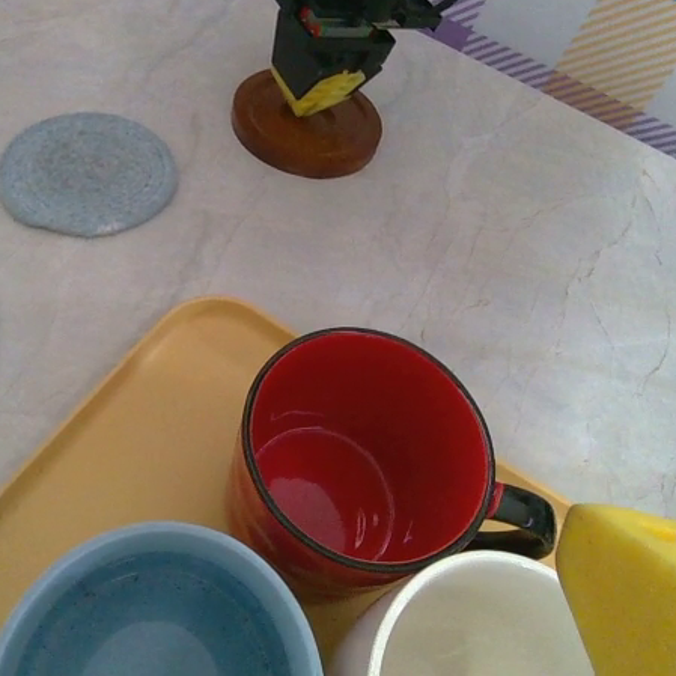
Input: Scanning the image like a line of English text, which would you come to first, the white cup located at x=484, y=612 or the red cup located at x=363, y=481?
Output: The red cup
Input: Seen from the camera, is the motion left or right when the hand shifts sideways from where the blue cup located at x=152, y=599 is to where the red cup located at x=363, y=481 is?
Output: Right
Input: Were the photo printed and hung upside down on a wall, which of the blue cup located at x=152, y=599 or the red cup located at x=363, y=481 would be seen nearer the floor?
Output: The red cup
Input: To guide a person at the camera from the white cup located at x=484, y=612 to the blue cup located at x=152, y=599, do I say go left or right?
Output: Left
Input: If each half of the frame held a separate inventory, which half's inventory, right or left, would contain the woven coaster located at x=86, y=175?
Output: Left
